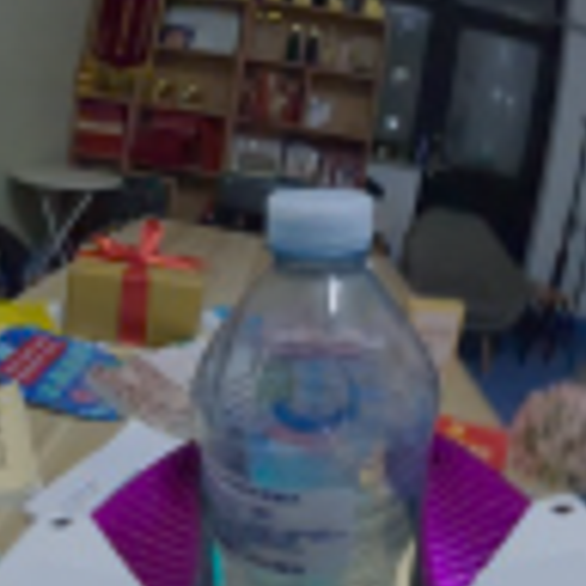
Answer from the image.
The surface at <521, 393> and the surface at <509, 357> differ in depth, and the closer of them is the surface at <521, 393>.
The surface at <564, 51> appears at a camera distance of 298 centimeters.
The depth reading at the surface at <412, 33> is 300 centimeters.
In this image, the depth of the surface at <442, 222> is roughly 284 centimeters.
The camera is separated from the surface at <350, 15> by 273 centimeters.
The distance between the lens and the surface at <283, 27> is 286 centimeters.
